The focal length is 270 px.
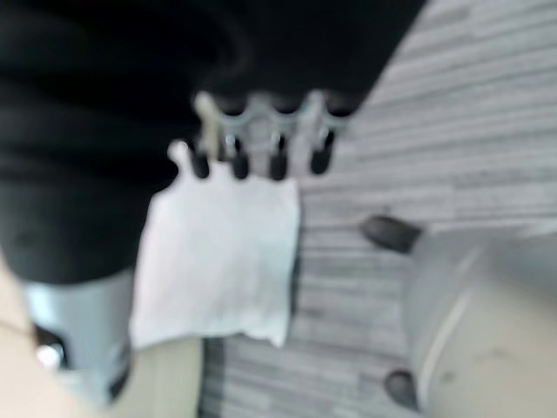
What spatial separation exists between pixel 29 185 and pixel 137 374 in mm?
608

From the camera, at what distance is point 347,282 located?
609mm

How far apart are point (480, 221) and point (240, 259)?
46.4cm

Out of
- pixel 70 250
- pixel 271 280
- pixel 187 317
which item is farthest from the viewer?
pixel 271 280

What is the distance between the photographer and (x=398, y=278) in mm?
567

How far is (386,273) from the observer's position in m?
0.58

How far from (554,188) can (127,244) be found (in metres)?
0.68

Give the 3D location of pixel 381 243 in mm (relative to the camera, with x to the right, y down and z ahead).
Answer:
(243, 44, 575)

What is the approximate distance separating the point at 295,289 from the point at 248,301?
0.14m

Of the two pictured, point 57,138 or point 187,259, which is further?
point 187,259

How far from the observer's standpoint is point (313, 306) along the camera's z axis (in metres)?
0.64

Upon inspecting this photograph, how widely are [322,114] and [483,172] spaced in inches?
22.22

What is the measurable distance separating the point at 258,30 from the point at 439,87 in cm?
68.4

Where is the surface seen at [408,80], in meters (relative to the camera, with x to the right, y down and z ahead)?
(0.319, -0.316, 0.615)

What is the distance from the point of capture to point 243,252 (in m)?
0.56

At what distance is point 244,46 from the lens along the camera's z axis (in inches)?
2.60

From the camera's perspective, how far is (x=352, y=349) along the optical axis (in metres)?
0.59

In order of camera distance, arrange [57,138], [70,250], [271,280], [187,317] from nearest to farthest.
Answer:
1. [57,138]
2. [70,250]
3. [187,317]
4. [271,280]

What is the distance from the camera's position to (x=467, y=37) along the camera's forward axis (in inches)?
22.64

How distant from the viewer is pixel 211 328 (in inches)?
20.66

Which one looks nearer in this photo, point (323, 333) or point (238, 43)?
point (238, 43)

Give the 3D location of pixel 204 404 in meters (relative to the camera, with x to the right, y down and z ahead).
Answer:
(-0.165, 0.496, 0.751)

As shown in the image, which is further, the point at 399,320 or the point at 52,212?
the point at 399,320
